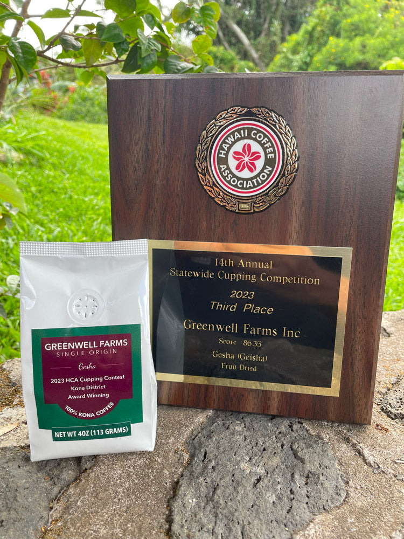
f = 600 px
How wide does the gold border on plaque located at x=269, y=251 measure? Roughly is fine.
Probably around 6 inches.
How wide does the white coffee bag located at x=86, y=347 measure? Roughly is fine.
Probably around 3 inches.
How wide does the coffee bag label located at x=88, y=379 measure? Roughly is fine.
Probably around 3 inches.
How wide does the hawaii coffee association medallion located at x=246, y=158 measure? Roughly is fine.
Probably around 3 inches.
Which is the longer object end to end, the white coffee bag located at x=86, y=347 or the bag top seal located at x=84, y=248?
The white coffee bag is the bigger object.
